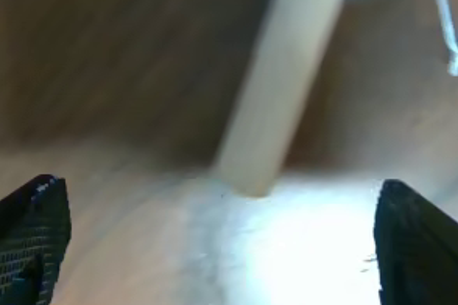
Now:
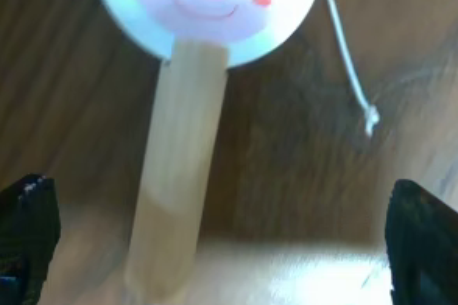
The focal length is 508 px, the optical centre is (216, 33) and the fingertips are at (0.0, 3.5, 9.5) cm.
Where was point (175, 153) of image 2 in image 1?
[289, 59]
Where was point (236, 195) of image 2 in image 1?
[322, 114]
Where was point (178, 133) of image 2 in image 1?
[293, 43]
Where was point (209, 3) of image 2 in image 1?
out of view
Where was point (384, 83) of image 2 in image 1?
out of view
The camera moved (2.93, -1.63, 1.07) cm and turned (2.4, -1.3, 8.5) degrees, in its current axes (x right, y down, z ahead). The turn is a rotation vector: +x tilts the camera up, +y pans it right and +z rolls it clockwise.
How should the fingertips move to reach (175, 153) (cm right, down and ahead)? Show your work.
Same point in image 1: (289, 59)
Lens distortion: small
Without the rotation = (289, 59) rotated by (-2.4, 1.3, -8.5) degrees = (306, 68)
Parallax in x = 306 - 175 = 131 px
Pixels from centre = 306 - 216 = 90 px
Depth = (focal length * move right - pixels from centre * move ahead) / parallax = (508 * 2.93 - 90 * 1.07) / 131 = (1488.44 - 96.3) / 131 = 1392.14 / 131 = 10.6 cm
Right of the camera = (x - centre x) * depth / focal length = (175 - 216) * 10.6 / 508 = -0.9 cm
Down from the camera = (y - centre y) * depth / focal length = (153 - 33) * 10.6 / 508 = 2.5 cm
From the fingertips = (right, down, depth) - fingertips = (-0.9, 2.5, 10.6) - (0.0, 3.5, 9.5) = (-0.9, -1.0, 1.1) cm
Is that point where the fingertips would close? maybe
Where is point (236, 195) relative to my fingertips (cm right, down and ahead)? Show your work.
Same point in image 1: (322, 114)
Lens distortion: small
Without the rotation = (322, 114) rotated by (-2.4, 1.3, -8.5) degrees = (347, 119)
Parallax in x = 347 - 236 = 111 px
Pixels from centre = 347 - 216 = 131 px
Depth = (focal length * move right - pixels from centre * move ahead) / parallax = (508 * 2.93 - 131 * 1.07) / 111 = (1488.44 - 140.17) / 111 = 1348.27 / 111 = 12.1 cm
Right of the camera = (x - centre x) * depth / focal length = (236 - 216) * 12.1 / 508 = 0.5 cm
Down from the camera = (y - centre y) * depth / focal length = (195 - 33) * 12.1 / 508 = 3.9 cm
From the fingertips = (right, down, depth) - fingertips = (0.5, 3.9, 12.1) - (0.0, 3.5, 9.5) = (0.5, 0.4, 2.6) cm
Is that point where the fingertips would close? no
